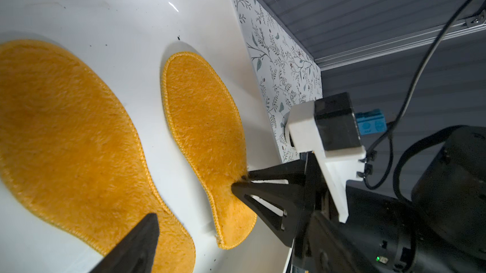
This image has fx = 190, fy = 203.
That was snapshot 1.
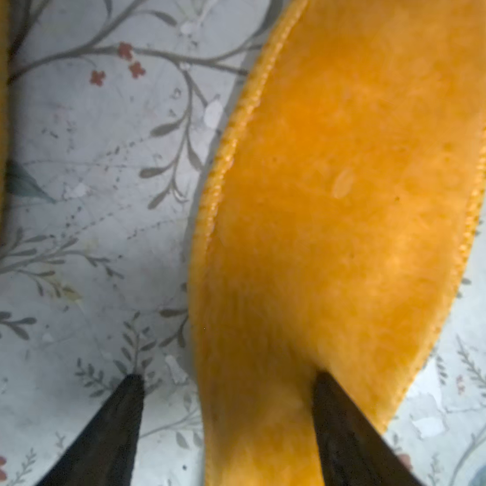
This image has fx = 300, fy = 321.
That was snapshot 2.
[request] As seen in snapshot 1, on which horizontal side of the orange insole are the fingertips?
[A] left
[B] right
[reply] [B] right
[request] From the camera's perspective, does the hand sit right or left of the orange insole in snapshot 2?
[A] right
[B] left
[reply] [B] left
